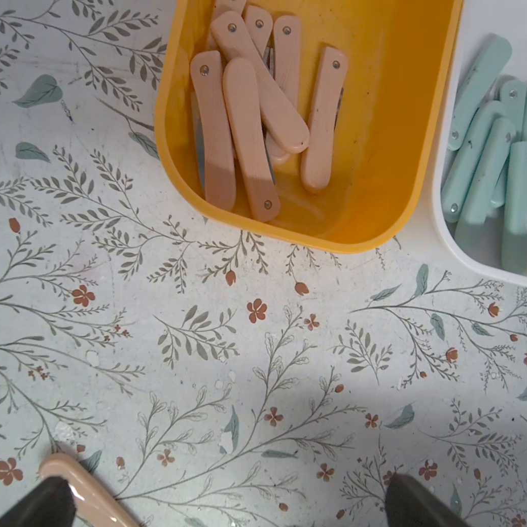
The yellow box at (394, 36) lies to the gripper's right.
